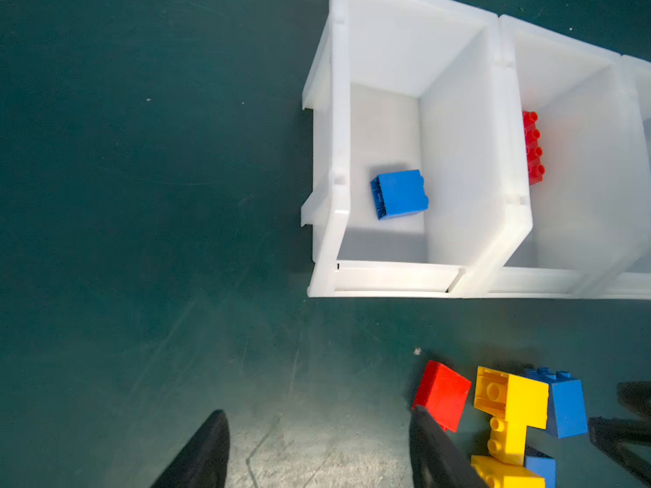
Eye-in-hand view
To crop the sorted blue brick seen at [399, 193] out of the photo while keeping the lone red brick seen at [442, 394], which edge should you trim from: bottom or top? top
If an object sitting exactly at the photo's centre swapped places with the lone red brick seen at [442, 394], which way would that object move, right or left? right
